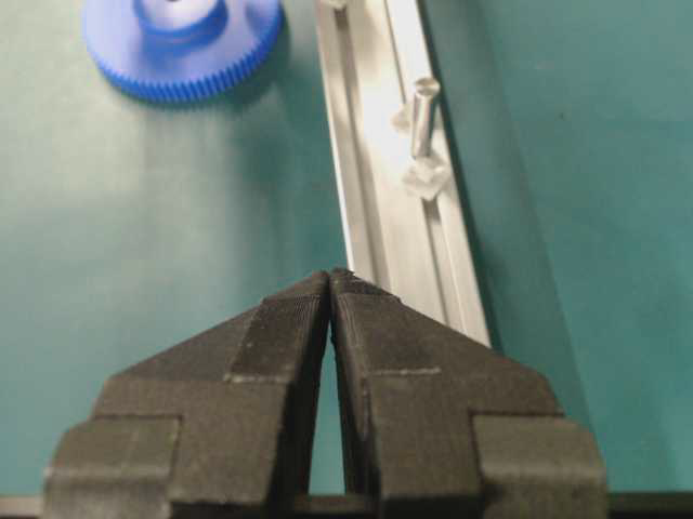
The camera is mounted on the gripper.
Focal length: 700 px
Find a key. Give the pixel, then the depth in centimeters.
No key in view, so I can't say.
